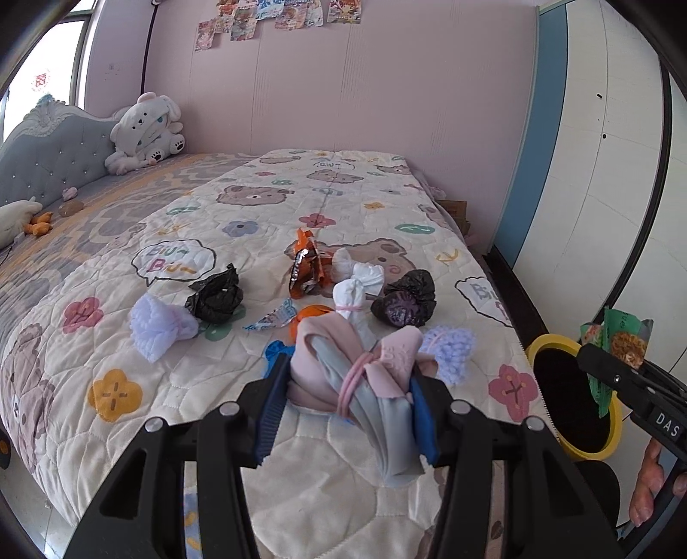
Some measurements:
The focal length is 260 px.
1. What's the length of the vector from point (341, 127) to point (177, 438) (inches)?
That's roughly 69.3 inches.
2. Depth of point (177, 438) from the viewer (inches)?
It's roughly 2.4 inches from the lens.
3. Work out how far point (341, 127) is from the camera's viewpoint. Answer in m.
Close to 1.440 meters.
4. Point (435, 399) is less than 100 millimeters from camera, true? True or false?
true
